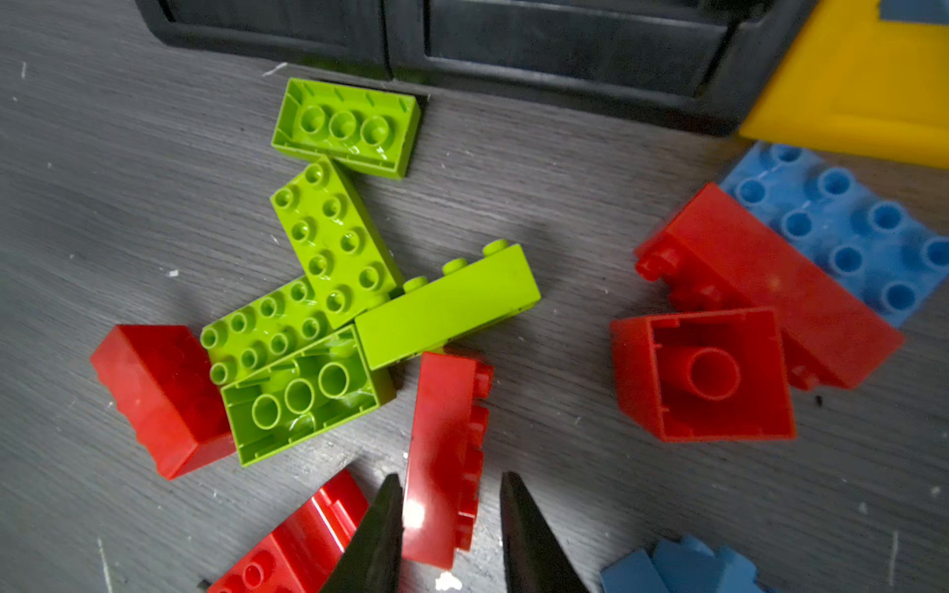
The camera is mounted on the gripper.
Question: Using clock directions with 12 straight ahead, is the blue brick located at column 630, row 567 nearer 3 o'clock or 9 o'clock for someone behind the camera facing the same way?
Answer: 3 o'clock

Question: I want a half-size crop that includes the blue lego located at column 693, row 571. Which half do I discard, left or right?
Answer: left

